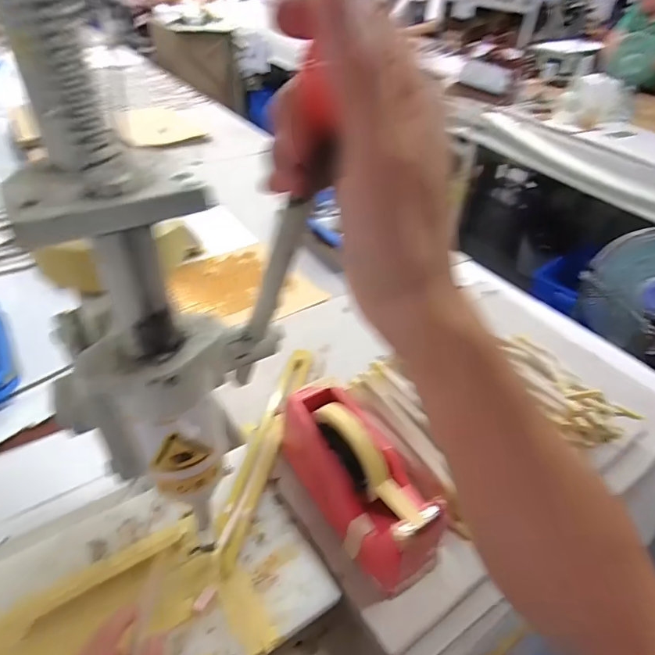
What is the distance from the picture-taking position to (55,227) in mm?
190

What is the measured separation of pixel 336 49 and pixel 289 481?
1.412 feet

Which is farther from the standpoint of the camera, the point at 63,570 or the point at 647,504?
the point at 647,504

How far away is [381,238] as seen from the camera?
0.168 m

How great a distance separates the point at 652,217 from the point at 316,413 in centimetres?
171.7

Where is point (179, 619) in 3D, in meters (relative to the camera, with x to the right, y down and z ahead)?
(-0.131, 0.258, 0.388)

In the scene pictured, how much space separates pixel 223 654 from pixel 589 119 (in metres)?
2.101

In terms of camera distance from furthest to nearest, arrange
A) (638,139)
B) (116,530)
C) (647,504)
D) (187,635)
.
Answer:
(638,139)
(647,504)
(116,530)
(187,635)

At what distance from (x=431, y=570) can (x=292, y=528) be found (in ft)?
0.463

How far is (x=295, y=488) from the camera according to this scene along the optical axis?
485 mm

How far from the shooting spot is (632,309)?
137.6 cm

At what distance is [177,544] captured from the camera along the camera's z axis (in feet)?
1.401

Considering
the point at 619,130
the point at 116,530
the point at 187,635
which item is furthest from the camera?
the point at 619,130

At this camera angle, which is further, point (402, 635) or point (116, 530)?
point (116, 530)

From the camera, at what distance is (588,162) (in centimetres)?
168.1

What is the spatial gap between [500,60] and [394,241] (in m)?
2.075

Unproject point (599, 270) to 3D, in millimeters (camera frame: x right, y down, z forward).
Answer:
(892, -186, 1460)

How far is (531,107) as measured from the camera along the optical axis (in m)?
1.860

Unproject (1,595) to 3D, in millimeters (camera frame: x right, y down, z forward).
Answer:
(-282, 232, 384)

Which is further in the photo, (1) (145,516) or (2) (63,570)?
(1) (145,516)

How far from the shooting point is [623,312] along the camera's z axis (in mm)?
1405

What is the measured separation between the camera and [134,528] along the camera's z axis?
447 mm

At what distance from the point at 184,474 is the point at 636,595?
0.277m
